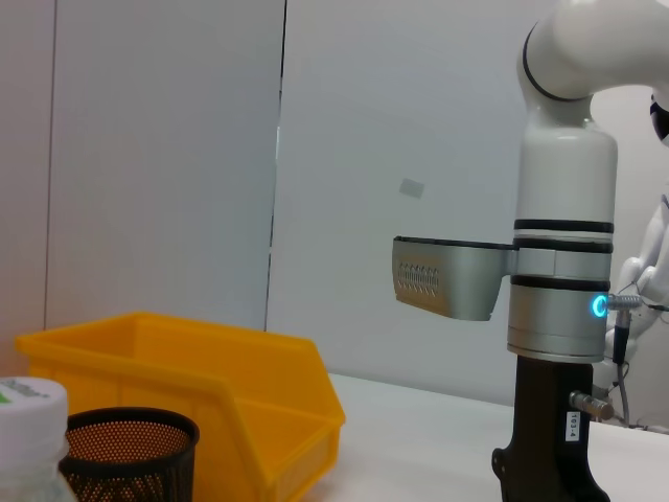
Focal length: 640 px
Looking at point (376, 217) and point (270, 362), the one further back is point (376, 217).
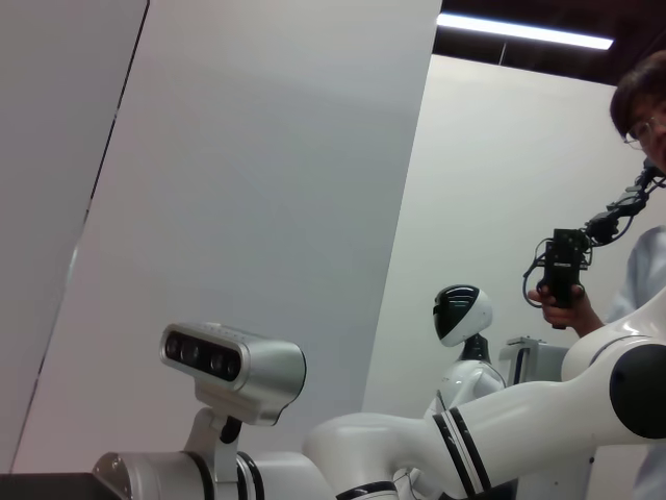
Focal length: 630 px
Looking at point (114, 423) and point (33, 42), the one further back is point (114, 423).
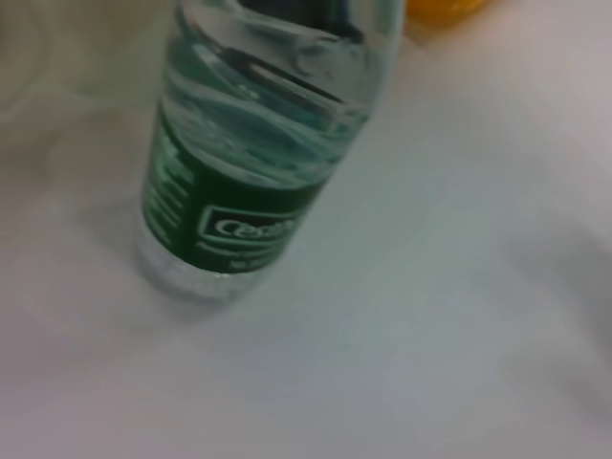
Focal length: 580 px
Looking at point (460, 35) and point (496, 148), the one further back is point (460, 35).
